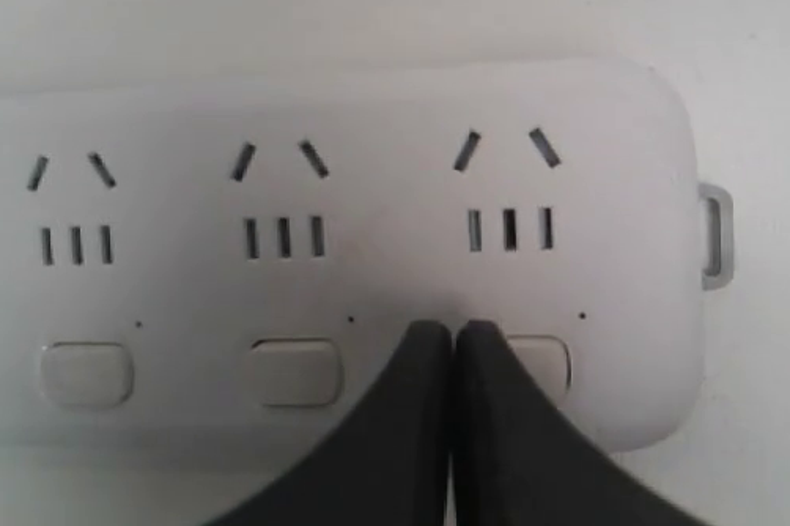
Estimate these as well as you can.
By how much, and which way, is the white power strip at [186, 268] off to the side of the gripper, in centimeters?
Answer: 4.7 cm left
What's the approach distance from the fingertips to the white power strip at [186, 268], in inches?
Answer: 1.0 in
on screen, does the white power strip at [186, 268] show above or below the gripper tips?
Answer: above
